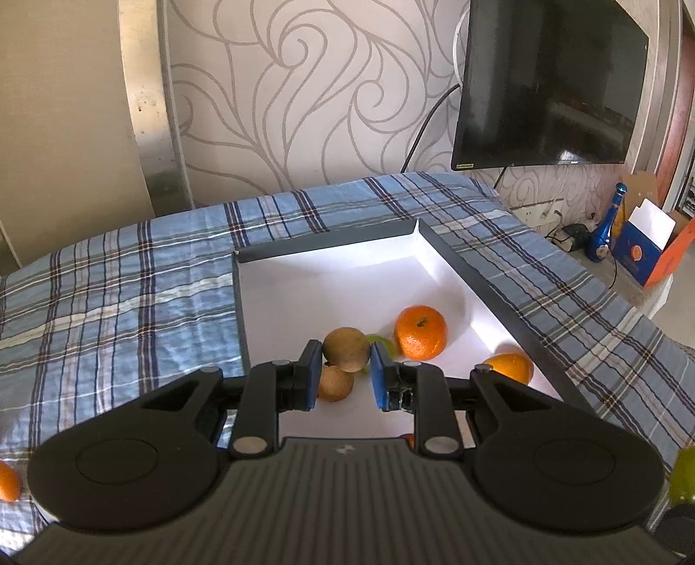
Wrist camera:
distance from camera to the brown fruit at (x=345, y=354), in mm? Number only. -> 143
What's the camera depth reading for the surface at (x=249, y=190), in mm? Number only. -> 506
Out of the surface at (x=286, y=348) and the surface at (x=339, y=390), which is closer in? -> surface at (x=339, y=390)
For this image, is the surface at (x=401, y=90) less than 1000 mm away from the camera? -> Yes.
